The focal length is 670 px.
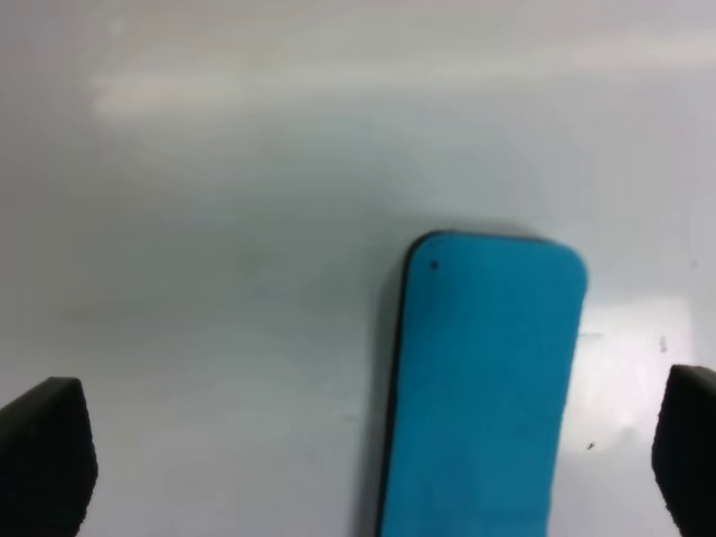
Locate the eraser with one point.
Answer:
(487, 379)

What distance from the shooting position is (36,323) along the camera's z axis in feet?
0.714

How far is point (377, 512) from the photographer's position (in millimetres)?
218

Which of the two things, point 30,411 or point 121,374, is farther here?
point 121,374

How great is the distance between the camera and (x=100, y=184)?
0.709ft

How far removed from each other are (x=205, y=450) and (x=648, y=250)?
0.156 m

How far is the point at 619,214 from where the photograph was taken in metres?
0.217

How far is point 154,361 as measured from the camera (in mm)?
218

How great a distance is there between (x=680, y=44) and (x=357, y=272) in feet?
0.409

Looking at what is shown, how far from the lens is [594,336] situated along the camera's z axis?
21.6 centimetres

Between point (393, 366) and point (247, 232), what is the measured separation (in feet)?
0.209

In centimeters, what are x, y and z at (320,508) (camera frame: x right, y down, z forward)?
(-1.1, 7.6, 22.0)

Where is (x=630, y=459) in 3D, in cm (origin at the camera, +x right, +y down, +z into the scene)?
(8.9, 6.0, 21.9)

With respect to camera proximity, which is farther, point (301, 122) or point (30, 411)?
point (301, 122)

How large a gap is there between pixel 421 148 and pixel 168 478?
13.4 centimetres

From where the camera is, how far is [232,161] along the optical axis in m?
0.216

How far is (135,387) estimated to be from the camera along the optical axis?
21.9 cm
